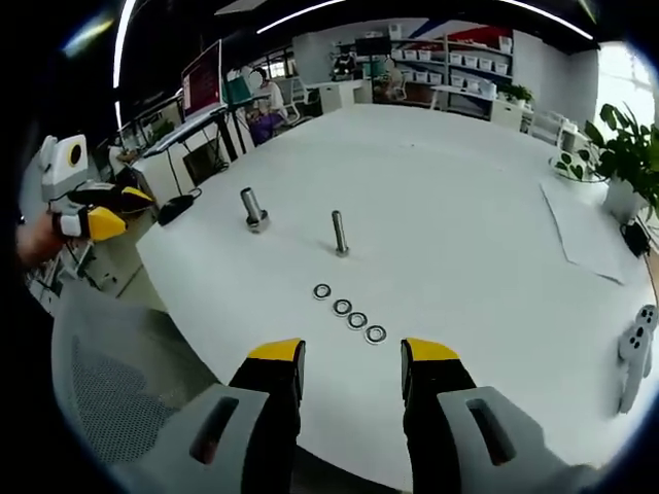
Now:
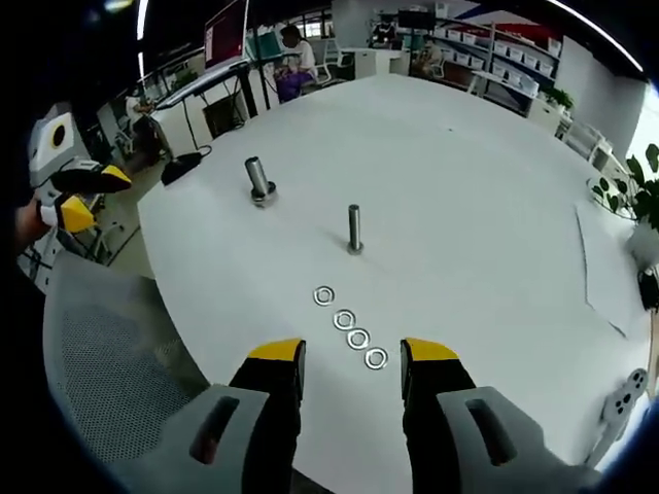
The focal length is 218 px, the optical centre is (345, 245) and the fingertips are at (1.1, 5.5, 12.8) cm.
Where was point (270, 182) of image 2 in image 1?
[262, 210]
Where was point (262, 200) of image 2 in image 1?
[256, 225]
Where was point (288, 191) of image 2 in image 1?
[278, 217]
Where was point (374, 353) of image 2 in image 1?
[373, 331]
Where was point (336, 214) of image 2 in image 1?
[322, 227]
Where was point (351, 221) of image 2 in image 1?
[336, 226]
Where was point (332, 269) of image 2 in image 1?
[324, 270]
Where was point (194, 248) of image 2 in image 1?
[199, 274]
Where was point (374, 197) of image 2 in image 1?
[353, 209]
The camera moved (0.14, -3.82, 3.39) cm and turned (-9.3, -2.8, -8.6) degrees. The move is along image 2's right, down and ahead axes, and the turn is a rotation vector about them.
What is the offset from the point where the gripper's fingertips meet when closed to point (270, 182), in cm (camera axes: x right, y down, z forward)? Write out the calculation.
Same point in image 1: (262, 210)
Lens distortion: small
Corrected for the turn = (262, 210) rotated by (9.3, 2.8, 8.6) degrees = (280, 162)
Shift in y = 162 - 182 = -20 px
Pixels from centre = 162 - 245 = -83 px
Depth = (focal length * move down - pixels from centre * move ahead) / shift = (218 * (-3.82) - (-83) * 3.39) / (-20) = (-832.76 - (-281.37)) / (-20) = -551.39 / (-20) = 27.6 cm
Right of the camera ~ -10.2 cm
Down from the camera ~ -8.6 cm
From the fingertips = (right, down, depth) - fingertips = (-10.2, -8.6, 27.6) - (1.1, 5.5, 12.8) = (-11.3, -14.1, 14.8) cm
Would the fingertips close on that exact spot? no
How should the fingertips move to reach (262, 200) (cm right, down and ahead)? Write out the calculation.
Same point in image 1: (256, 225)
Lens distortion: small
Corrected for the turn = (256, 225) rotated by (9.3, 2.8, 8.6) degrees = (272, 177)
Shift in y = 177 - 200 = -23 px
Pixels from centre = 177 - 245 = -68 px
Depth = (focal length * move down - pixels from centre * move ahead) / shift = (218 * (-3.82) - (-68) * 3.39) / (-23) = (-832.76 - (-230.52)) / (-23) = -602.24 / (-23) = 26.2 cm
Right of the camera ~ -10.7 cm
Down from the camera ~ -5.9 cm
From the fingertips = (right, down, depth) - fingertips = (-10.7, -5.9, 26.2) - (1.1, 5.5, 12.8) = (-11.8, -11.4, 13.4) cm
Would the fingertips close on that exact spot? no
